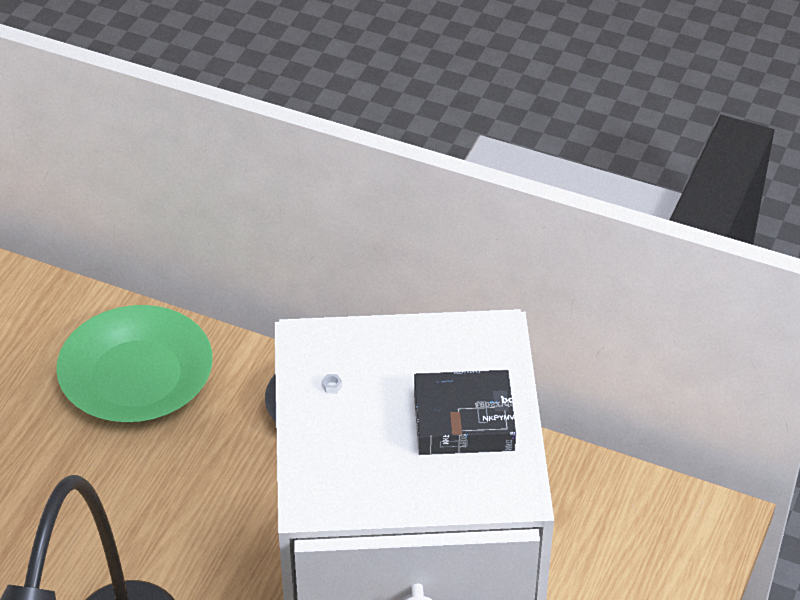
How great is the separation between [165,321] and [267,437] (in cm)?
20.7

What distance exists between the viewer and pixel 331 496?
1653mm

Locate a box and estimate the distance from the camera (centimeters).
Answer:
(464,412), 168.2 centimeters

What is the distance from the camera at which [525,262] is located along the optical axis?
211.5 centimetres

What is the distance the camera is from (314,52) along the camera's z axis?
414.0cm

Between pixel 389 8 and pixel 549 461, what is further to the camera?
pixel 389 8

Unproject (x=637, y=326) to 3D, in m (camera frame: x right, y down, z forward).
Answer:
(0.256, 0.029, 2.113)

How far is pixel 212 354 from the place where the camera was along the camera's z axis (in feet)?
7.449

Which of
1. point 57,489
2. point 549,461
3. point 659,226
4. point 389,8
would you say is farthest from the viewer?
point 389,8

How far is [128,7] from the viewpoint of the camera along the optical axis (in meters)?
4.243

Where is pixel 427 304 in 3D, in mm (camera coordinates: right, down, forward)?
(31, 5, 2231)

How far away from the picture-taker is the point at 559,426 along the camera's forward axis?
2.285 meters

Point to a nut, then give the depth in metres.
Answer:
(331,388), 1.725 metres

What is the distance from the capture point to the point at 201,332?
90.31 inches

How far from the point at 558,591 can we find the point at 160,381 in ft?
1.743

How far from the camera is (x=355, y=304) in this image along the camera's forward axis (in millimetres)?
2284

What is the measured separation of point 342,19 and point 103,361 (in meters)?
2.053

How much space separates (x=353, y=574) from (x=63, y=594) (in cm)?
52.8

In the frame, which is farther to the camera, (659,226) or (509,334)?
(659,226)
